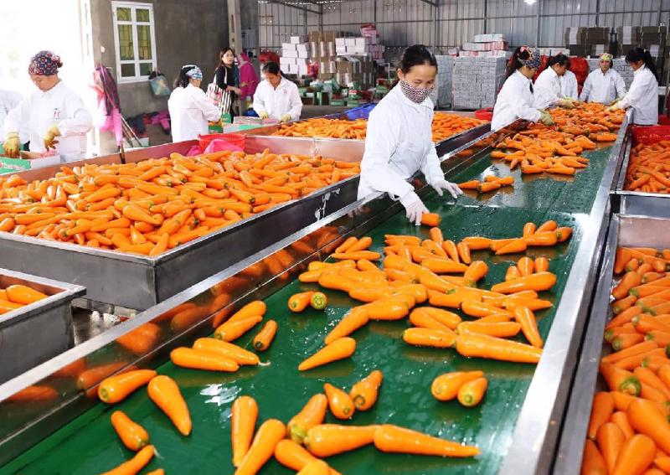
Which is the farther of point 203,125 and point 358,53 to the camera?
point 358,53

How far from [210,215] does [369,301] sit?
1614 millimetres

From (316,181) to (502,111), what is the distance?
122 inches

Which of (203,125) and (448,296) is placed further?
(203,125)

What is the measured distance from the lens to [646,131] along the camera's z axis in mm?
6344

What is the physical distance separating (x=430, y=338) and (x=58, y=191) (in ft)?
8.92

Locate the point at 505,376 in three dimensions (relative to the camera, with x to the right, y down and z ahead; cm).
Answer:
(45, 37, 159)

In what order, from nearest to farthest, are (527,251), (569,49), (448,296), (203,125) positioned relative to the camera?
1. (448,296)
2. (527,251)
3. (203,125)
4. (569,49)

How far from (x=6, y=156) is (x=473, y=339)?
4.46 metres

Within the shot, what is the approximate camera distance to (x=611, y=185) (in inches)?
136

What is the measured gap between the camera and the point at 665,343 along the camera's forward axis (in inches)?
72.8

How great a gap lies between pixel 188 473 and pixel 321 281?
98cm

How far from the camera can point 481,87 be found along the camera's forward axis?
14484 mm

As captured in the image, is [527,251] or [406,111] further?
[406,111]

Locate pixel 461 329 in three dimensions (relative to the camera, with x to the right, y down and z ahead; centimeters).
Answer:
(36, 27, 172)

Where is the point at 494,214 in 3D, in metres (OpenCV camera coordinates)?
(0.84, -0.12, 3.16)

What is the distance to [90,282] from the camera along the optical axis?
2781 millimetres

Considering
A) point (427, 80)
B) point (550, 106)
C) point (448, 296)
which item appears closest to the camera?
point (448, 296)

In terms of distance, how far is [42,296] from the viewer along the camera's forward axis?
2209 mm

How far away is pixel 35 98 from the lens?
5352 mm

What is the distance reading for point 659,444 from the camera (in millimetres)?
1391

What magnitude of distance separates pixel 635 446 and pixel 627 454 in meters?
0.03

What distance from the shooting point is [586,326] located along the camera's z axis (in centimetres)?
194
